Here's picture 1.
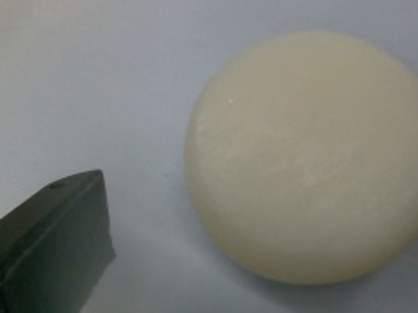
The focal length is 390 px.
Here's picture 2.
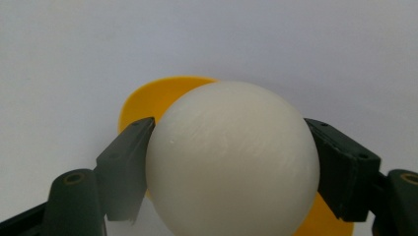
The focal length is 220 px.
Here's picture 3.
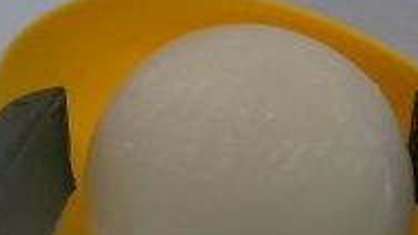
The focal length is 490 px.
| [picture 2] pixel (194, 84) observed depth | 12 centimetres. |
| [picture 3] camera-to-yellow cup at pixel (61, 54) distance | 11 centimetres. |
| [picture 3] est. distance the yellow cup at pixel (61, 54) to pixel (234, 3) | 4 centimetres. |
